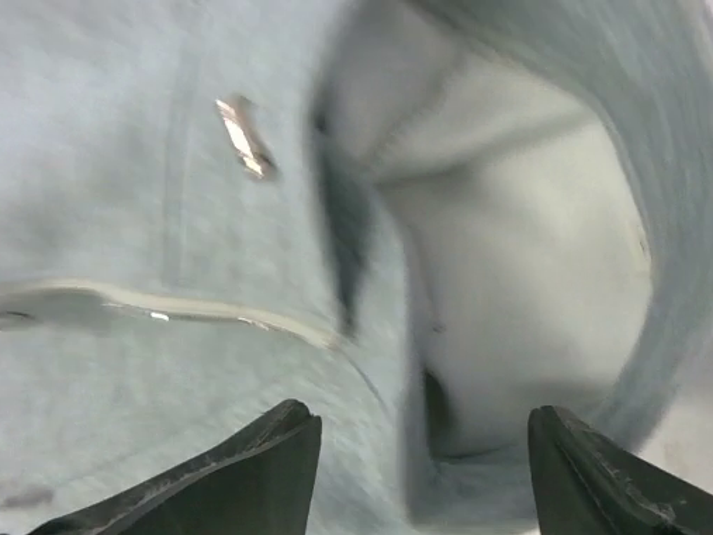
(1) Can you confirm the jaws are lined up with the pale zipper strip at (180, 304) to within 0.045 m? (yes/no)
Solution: no
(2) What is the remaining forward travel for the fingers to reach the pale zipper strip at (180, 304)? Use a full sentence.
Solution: In the pointing direction, the distance still to close between the jaws and the pale zipper strip at (180, 304) is 7.1 cm.
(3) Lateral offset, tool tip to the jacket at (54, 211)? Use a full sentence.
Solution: The left/right displacement of the jacket at (54, 211) relative to the tool tip is 14.1 cm left.
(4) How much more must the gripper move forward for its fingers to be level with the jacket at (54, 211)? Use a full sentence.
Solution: Along where the gripper points, the separation between its tips and the jacket at (54, 211) is 10.3 cm.
